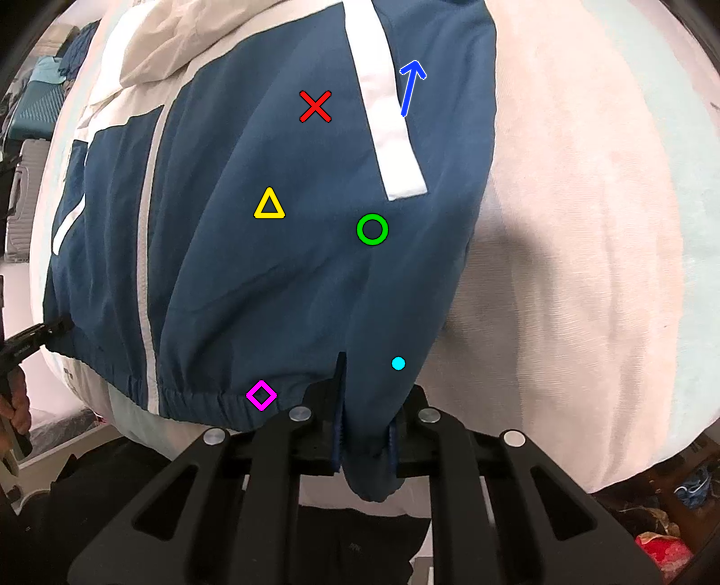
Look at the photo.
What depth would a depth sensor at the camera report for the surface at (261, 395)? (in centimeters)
13.7
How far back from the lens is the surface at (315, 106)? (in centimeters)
9.6
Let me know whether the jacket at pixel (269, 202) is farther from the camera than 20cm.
No.
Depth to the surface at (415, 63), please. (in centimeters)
8.8
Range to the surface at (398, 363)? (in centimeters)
9.0
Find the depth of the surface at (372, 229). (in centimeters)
10.2
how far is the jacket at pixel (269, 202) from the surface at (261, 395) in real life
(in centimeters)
9.9
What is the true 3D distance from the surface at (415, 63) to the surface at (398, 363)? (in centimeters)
12.3
